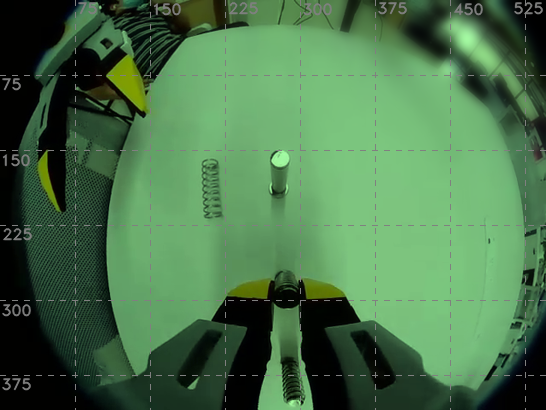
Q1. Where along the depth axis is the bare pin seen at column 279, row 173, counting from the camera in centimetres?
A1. 11.3cm.

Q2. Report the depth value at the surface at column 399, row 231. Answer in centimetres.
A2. 15.2cm.

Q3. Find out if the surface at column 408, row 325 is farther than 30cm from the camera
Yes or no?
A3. No.

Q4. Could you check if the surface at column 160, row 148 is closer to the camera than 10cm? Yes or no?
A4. No.

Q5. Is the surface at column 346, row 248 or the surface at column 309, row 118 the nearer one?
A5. The surface at column 346, row 248.

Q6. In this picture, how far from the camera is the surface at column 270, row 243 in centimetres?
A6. 14.7cm.

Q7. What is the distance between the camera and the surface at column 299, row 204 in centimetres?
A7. 15.6cm.

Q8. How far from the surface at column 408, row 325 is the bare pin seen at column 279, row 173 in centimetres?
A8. 20.8cm.

